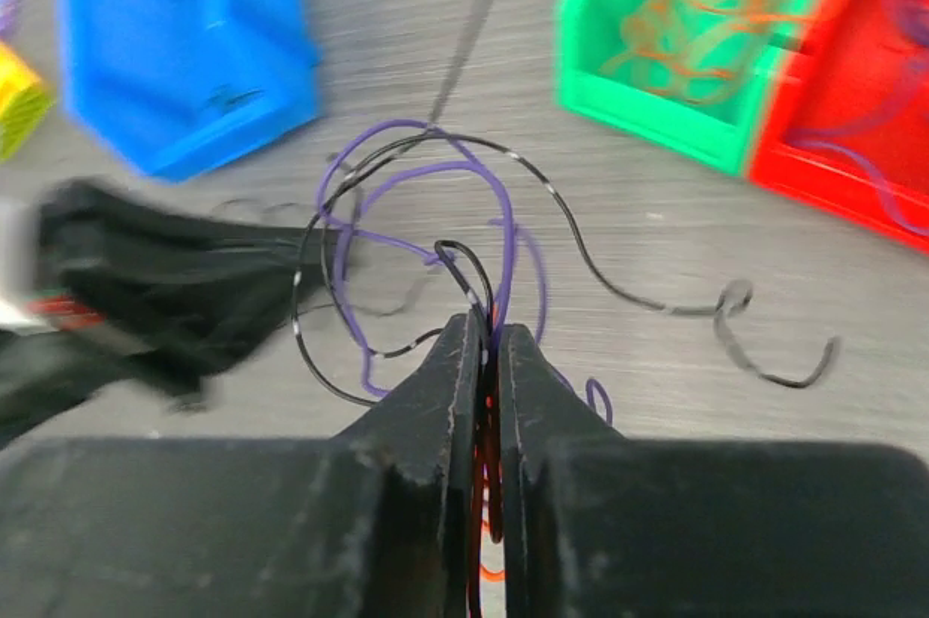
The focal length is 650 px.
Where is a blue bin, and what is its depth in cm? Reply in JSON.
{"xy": [184, 35], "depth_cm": 57.6}
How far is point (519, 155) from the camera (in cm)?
44.0
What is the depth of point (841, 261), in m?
0.35
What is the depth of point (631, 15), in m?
0.40
